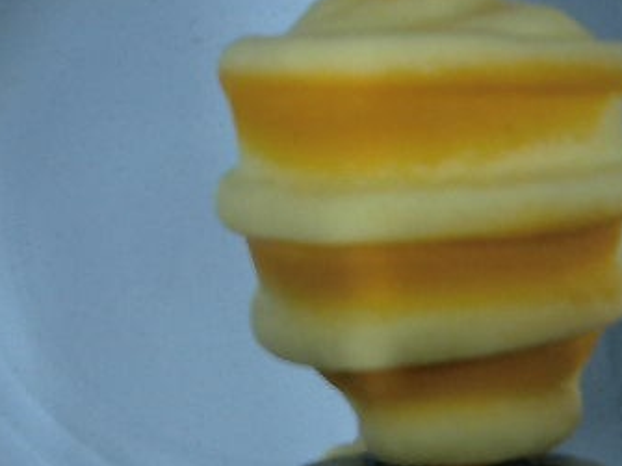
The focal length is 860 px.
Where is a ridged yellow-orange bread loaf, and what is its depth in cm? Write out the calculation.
Position in the image: (439, 182)
Endpoints: (328, 378), (522, 2)
Span in the image = sqrt((522 - 328)^2 + (378 - 2)^2) = 423 px
Physical span ≈ 5.5 cm
Depth = focal length * physical span / span in the image = 860 * 5.5 / 423 = 11.2 cm
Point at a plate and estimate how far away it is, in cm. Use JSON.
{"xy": [15, 281], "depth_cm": 20.6}
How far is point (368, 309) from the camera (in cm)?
10.3
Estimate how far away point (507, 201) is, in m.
0.10
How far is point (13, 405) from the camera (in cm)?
21.2
